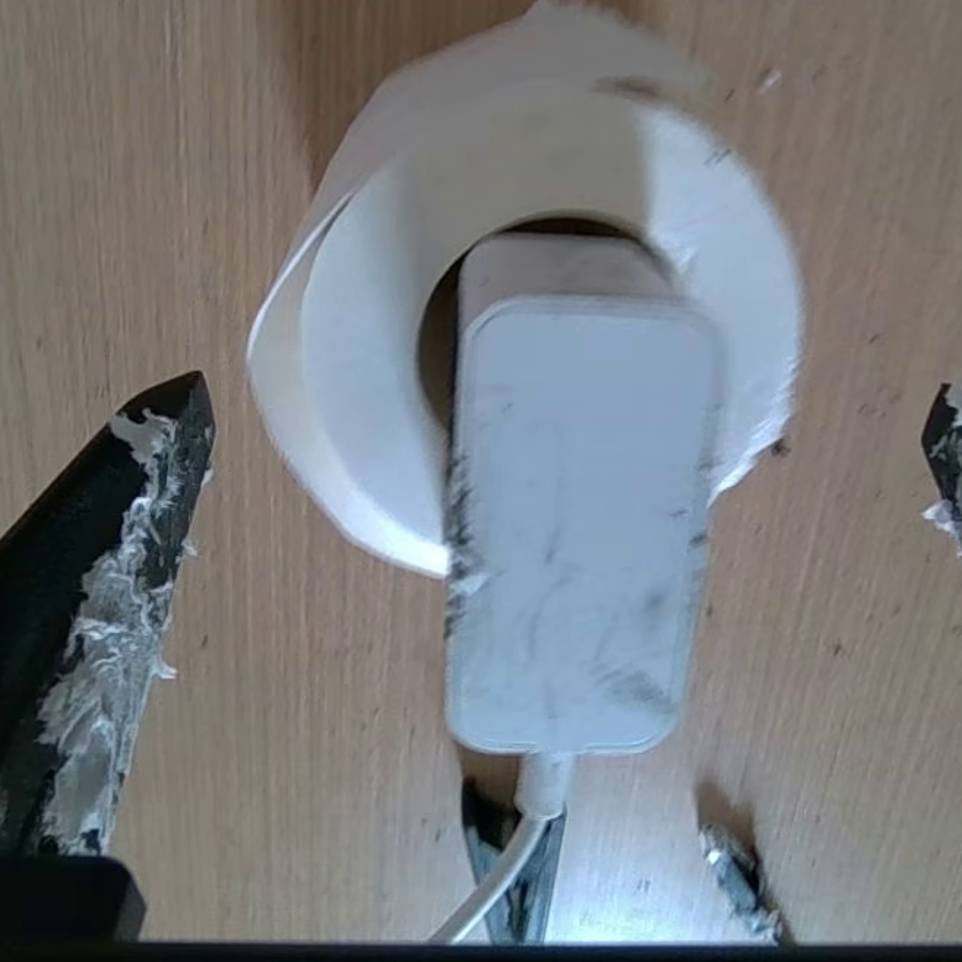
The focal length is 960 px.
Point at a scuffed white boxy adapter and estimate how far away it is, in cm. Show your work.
Position in the image: (589, 353)
Edges: (450, 489), (707, 503)
Size in pixels = sqrt((707 - 450)^2 + (503 - 489)^2) = 257 px
Real size: about 3.2 cm
Distance = focal length * real size / size in pixels = 960 * 3.2 / 257 = 12.0 cm
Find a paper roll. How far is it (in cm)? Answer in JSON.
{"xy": [506, 136], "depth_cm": 14.7}
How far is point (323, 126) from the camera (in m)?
0.237
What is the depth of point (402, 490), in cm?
16.5
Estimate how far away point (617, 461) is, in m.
0.118
